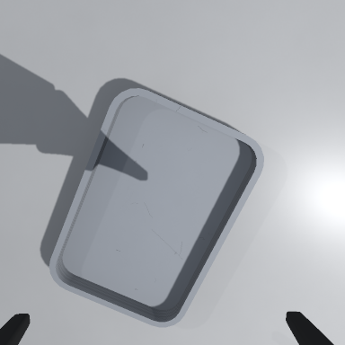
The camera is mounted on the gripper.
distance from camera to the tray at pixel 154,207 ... 20 cm
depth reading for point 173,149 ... 19 cm
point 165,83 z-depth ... 18 cm
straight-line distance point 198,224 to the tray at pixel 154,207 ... 3 cm
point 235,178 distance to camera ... 19 cm
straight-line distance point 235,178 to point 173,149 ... 4 cm
